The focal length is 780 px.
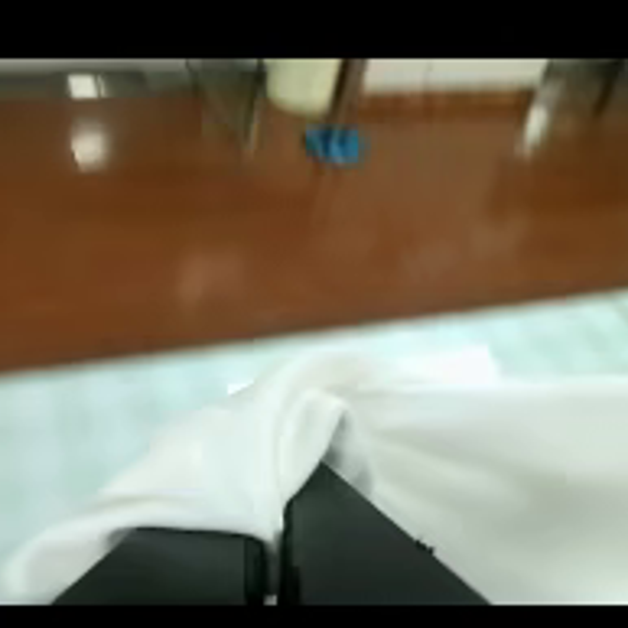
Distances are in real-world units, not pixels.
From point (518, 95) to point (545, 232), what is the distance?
0.48 m

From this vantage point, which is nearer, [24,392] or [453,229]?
[24,392]

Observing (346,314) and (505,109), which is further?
(505,109)

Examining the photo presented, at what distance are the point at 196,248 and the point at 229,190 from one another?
154 millimetres

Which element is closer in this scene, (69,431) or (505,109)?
(69,431)

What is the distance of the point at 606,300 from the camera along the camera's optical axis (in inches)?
45.48

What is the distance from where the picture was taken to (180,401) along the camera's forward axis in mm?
863

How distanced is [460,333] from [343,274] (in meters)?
0.18

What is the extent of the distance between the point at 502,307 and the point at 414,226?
7.64 inches

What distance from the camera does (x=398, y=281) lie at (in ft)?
3.58

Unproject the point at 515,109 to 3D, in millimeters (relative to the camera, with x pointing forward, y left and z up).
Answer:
(1562, -394, 401)

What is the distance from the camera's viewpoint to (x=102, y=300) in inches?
37.21

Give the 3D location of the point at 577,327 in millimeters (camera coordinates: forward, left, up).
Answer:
(1108, -368, -19)

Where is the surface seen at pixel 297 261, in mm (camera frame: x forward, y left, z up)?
(1077, 22, 71)

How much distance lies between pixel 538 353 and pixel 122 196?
61.3 centimetres

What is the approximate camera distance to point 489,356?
101.7cm

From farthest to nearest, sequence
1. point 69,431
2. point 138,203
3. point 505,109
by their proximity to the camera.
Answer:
point 505,109, point 138,203, point 69,431

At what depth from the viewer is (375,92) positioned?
149.4cm

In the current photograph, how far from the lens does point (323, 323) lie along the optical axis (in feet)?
3.27

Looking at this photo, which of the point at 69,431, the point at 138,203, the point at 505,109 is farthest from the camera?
the point at 505,109

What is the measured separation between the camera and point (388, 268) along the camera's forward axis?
110.9 cm

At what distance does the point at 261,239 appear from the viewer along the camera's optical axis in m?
1.10

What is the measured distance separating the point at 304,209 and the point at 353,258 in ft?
0.40
